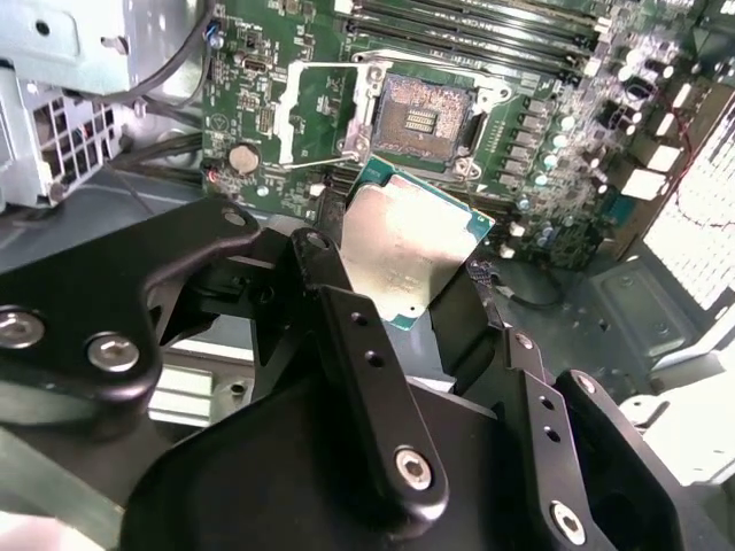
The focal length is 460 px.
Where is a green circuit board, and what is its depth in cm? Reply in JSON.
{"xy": [511, 155], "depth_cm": 31.1}
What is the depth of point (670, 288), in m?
0.274
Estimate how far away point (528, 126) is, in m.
0.295
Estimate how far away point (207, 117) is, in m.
0.304
